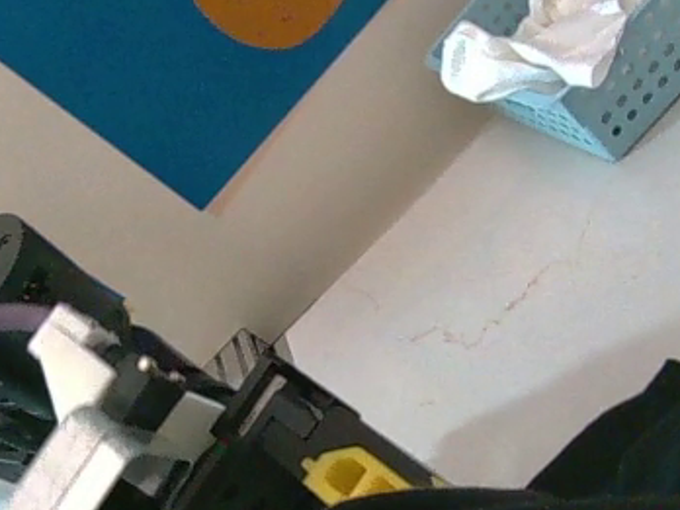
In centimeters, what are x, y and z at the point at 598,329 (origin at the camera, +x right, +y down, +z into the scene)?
(16.7, 4.9, 50.8)

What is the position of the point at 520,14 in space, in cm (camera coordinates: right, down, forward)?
(15.5, -20.6, 69.9)

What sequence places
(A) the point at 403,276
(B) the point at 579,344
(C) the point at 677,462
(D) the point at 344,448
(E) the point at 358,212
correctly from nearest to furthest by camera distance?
1. (D) the point at 344,448
2. (C) the point at 677,462
3. (B) the point at 579,344
4. (A) the point at 403,276
5. (E) the point at 358,212

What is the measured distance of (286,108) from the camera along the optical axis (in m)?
0.744

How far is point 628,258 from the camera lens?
52.6cm

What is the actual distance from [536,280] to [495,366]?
7.2cm

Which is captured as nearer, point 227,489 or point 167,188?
point 227,489

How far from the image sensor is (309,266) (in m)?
0.824

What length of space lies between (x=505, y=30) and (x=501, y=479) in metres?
0.401

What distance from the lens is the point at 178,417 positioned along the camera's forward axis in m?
0.215

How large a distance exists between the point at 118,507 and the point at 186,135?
0.569 meters

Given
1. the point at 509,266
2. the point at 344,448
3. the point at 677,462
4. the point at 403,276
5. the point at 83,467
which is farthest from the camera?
the point at 403,276

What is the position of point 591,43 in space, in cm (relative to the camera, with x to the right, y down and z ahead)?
(16.4, -13.7, 53.0)

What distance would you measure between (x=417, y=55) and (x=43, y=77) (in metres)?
0.344

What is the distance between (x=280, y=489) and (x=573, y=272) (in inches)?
14.17

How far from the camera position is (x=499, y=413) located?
523 mm

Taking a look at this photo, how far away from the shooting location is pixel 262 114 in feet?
2.428

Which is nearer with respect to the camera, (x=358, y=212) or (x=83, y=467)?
(x=83, y=467)

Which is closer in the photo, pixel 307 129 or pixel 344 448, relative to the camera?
pixel 344 448

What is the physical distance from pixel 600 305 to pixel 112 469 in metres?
0.406

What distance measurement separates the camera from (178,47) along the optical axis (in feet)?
2.274

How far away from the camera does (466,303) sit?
24.10 inches

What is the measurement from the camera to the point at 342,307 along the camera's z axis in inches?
28.81
